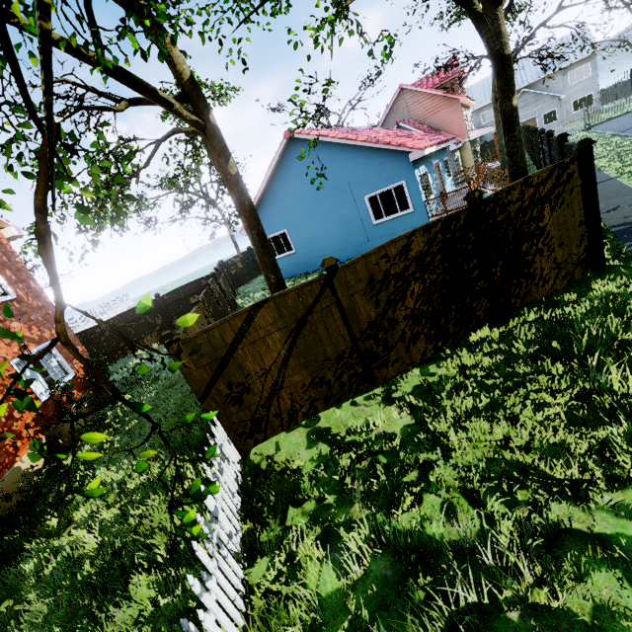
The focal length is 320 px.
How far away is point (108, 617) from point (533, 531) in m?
4.72

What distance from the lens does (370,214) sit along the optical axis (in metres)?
15.4

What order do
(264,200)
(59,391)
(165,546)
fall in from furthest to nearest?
(264,200)
(59,391)
(165,546)

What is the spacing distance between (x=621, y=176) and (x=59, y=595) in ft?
63.2

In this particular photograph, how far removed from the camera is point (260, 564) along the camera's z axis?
370cm

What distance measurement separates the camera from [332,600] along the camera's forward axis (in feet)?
10.1

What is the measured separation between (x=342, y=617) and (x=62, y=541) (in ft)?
17.3

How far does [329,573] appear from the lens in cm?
331

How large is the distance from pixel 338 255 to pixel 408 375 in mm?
11997

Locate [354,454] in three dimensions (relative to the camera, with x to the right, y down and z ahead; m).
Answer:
(0.54, 1.99, 4.53)

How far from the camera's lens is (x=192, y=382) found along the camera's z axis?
16.6ft

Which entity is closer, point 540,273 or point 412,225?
point 540,273

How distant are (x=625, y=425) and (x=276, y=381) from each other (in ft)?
15.1

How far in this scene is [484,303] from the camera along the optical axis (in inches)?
243

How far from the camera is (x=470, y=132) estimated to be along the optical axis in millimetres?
26531

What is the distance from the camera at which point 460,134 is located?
1057 inches

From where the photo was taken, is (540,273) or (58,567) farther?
(540,273)

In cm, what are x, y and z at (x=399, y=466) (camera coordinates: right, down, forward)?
(107, 192, 404)

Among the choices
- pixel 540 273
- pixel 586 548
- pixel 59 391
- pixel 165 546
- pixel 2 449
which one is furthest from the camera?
pixel 59 391

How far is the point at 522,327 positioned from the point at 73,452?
6967 mm

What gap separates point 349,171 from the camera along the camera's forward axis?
48.9 ft

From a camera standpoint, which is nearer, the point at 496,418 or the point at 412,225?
the point at 496,418

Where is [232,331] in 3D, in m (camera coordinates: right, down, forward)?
(-1.37, 0.25, 5.17)
